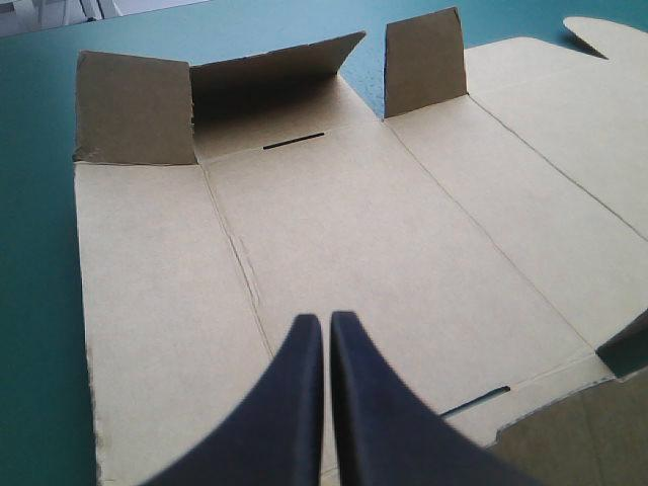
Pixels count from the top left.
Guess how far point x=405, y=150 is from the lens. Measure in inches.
The camera is 17.9 in from point x=405, y=150.

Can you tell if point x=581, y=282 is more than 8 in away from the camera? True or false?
True.

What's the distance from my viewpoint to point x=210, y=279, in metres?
About 0.349 m from the camera.

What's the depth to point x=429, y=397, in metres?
I'd estimate 0.285 m.

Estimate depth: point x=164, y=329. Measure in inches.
Depth: 12.6 in.

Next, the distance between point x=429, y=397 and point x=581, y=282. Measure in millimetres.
That's roughly 141 mm.

